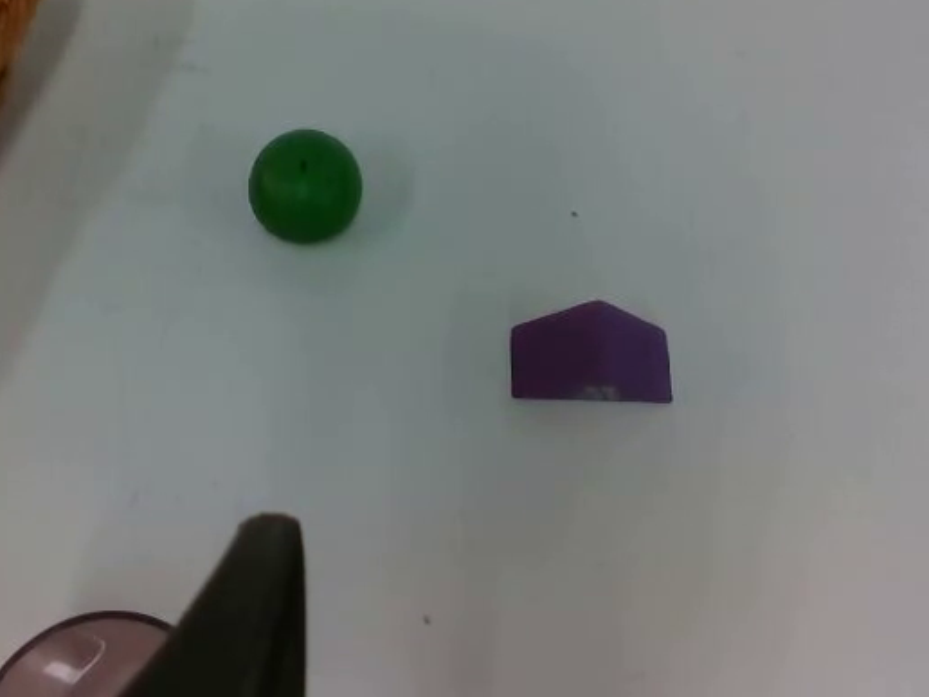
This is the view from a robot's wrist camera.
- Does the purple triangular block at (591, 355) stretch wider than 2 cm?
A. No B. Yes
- B. Yes
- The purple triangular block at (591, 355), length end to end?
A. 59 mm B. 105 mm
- A. 59 mm
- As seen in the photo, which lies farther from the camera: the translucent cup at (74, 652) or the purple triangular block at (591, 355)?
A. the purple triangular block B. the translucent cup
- A. the purple triangular block
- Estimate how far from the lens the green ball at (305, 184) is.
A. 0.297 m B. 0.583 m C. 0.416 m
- C. 0.416 m
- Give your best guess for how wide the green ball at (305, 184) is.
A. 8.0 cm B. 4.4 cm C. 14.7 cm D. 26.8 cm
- B. 4.4 cm
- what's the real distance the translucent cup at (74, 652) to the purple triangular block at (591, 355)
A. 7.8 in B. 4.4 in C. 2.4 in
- A. 7.8 in
